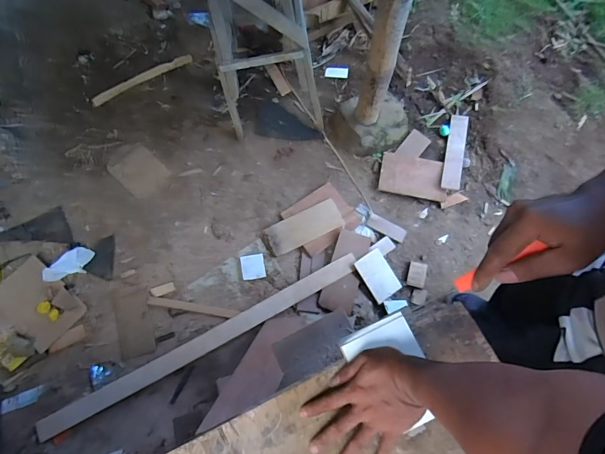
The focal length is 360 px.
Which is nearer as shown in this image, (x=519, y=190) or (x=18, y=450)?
(x=18, y=450)

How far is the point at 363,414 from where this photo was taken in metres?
0.467

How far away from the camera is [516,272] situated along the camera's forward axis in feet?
1.166

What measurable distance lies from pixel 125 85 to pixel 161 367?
1.293 m

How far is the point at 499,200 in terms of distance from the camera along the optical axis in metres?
1.433

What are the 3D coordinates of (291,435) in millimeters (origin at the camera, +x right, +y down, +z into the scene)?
(-15, 290, 498)

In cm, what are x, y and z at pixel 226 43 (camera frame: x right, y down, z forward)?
(-25.0, -60.2, 117.0)

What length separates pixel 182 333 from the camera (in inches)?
51.34

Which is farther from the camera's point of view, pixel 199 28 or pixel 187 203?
pixel 199 28

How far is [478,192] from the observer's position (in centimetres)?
146.4

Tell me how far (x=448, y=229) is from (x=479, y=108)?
57.2 centimetres

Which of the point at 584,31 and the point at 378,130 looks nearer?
the point at 378,130

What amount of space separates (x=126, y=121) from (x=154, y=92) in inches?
7.41

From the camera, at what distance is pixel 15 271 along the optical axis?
1357mm

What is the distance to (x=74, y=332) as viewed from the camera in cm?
132.2

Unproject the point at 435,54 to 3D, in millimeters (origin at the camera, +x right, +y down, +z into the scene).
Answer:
(615, -797, 1655)

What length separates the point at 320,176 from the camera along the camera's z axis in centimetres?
148.2

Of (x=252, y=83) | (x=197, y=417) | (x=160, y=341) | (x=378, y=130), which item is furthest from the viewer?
(x=252, y=83)

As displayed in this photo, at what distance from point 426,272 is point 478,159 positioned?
0.539 meters

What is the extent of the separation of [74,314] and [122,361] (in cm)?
26.7

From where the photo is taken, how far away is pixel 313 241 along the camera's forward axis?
1389mm

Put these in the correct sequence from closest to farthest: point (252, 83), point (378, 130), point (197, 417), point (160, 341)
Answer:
point (197, 417)
point (160, 341)
point (378, 130)
point (252, 83)

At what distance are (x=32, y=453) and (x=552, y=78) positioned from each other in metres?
2.456
